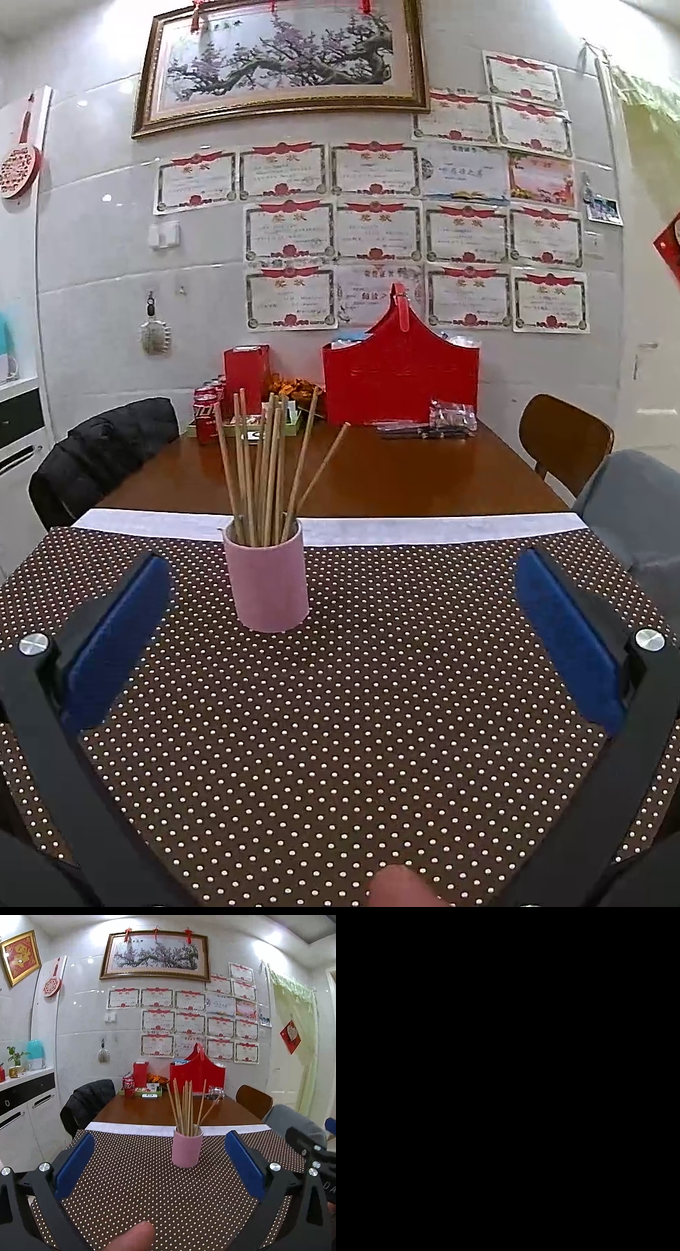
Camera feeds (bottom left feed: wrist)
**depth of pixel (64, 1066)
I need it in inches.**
49.8 in.

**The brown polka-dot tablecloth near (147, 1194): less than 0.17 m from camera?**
No.

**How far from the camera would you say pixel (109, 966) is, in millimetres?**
1086 mm.

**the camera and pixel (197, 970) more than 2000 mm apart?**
No.

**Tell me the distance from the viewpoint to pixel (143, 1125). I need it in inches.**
25.9 in.

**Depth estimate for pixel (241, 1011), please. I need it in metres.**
1.264 m.

